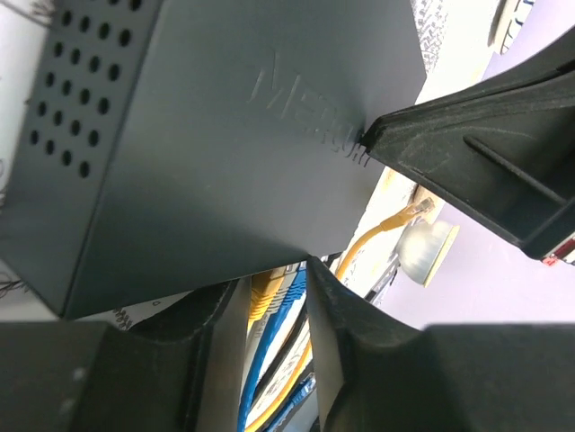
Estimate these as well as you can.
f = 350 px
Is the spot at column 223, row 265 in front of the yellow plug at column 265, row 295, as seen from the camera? yes
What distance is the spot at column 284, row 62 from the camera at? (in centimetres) 7.5 cm
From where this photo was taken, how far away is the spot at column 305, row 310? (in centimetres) 27.6 cm
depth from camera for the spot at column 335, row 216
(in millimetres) 153 mm
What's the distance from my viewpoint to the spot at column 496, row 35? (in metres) 0.438 m
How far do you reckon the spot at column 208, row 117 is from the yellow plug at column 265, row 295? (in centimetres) 9.4 cm
